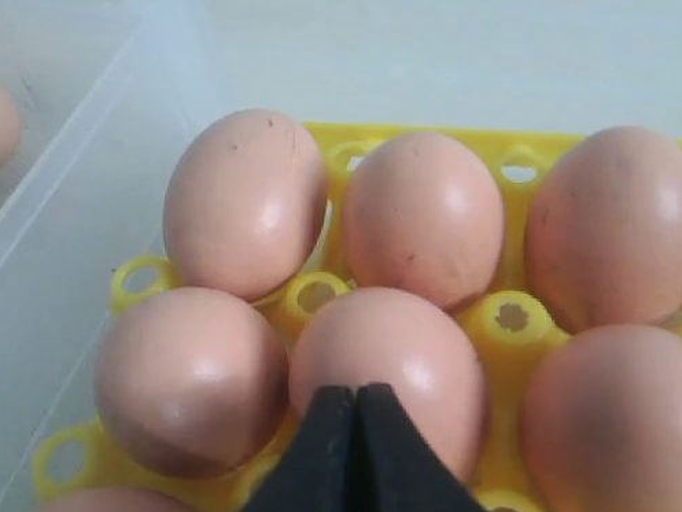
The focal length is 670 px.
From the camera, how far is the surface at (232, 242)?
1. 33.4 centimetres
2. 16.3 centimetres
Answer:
2. 16.3 centimetres
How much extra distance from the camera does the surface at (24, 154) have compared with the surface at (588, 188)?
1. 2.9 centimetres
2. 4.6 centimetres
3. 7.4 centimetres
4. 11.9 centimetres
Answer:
4. 11.9 centimetres
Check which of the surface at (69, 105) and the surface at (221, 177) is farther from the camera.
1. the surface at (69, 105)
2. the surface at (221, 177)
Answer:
1. the surface at (69, 105)
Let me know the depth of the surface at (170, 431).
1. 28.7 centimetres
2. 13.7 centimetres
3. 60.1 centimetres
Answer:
2. 13.7 centimetres
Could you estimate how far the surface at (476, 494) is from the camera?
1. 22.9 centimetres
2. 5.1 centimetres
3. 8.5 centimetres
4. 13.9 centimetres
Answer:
4. 13.9 centimetres
